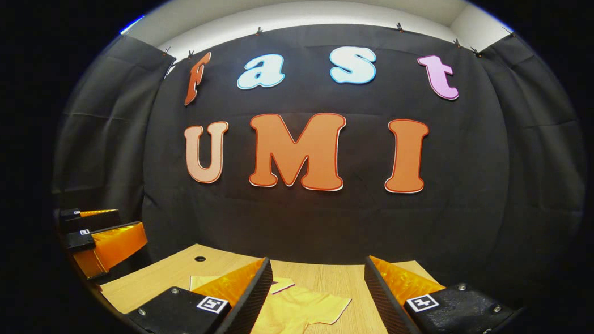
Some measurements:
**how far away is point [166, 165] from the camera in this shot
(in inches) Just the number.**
30

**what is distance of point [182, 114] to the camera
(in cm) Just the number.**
81

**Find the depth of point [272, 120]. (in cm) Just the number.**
68

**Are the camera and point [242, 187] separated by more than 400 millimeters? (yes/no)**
Yes.

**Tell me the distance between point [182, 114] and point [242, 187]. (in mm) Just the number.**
597

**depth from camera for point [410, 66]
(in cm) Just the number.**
58

